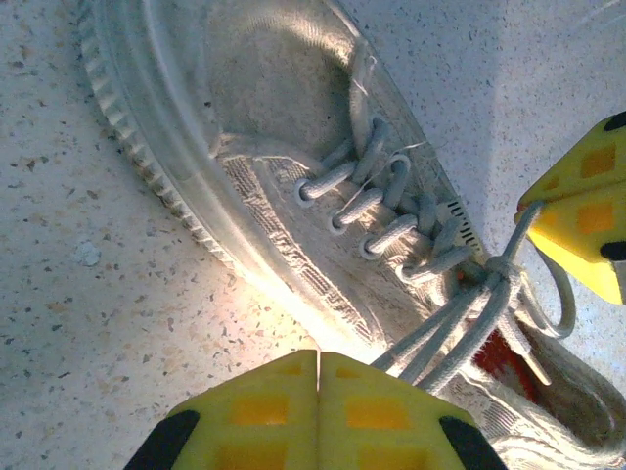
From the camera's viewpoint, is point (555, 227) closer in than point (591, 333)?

yep

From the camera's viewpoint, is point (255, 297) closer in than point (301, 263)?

nope

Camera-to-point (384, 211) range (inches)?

4.8

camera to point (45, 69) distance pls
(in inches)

4.9

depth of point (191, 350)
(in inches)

5.5

